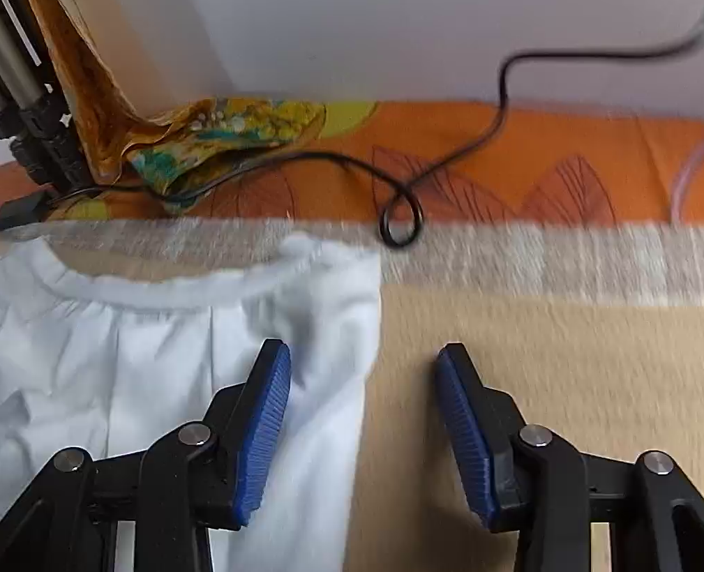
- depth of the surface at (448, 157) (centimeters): 14.5
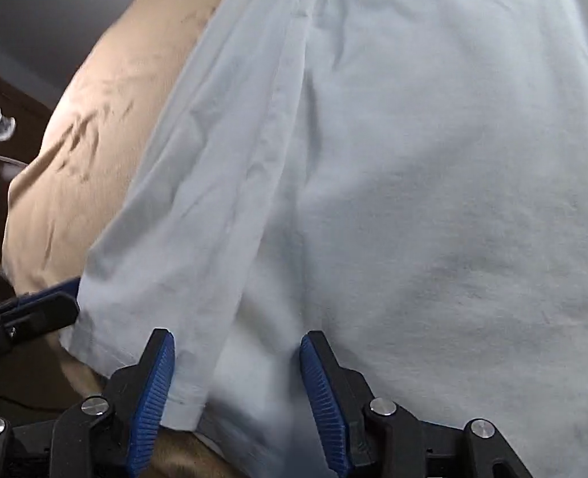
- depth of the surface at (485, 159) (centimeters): 10.2
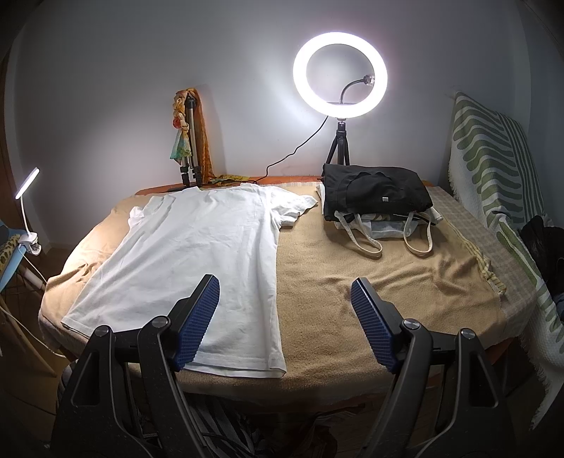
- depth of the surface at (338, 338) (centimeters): 24.7
